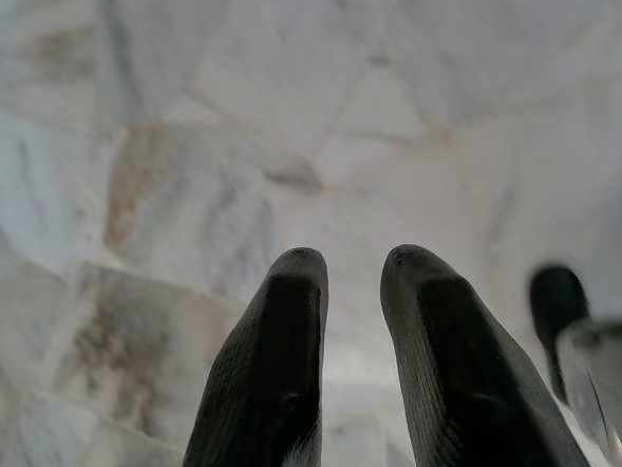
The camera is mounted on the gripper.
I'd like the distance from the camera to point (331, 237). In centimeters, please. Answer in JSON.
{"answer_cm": 73.4}
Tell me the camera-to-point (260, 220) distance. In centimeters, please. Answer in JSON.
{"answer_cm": 79.3}
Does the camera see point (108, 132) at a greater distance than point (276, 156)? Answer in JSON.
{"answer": true}
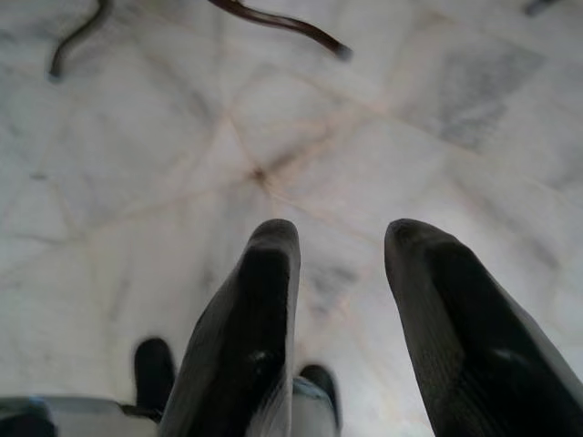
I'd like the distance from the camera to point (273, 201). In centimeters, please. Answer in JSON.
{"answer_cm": 70.7}
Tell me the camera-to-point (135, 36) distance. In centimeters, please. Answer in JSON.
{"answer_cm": 84.3}
